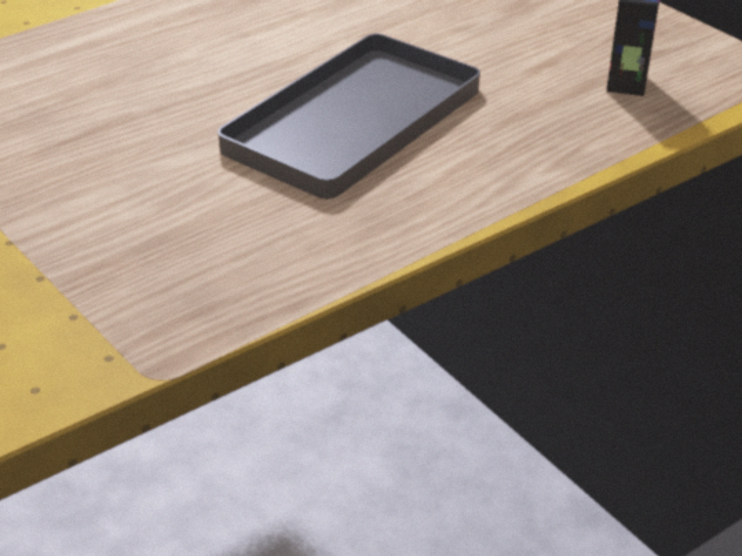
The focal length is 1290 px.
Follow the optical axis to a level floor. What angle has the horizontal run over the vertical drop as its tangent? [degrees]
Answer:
52
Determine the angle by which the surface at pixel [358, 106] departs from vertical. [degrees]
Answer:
90
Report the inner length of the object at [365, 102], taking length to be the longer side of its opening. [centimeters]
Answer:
18.0
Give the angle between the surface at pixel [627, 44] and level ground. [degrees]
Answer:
90
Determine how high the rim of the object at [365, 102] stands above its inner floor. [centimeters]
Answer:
1.4
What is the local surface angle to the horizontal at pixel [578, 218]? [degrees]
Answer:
90
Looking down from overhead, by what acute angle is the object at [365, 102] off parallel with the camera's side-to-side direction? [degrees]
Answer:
53
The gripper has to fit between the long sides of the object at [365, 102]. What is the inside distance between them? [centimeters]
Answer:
9.8
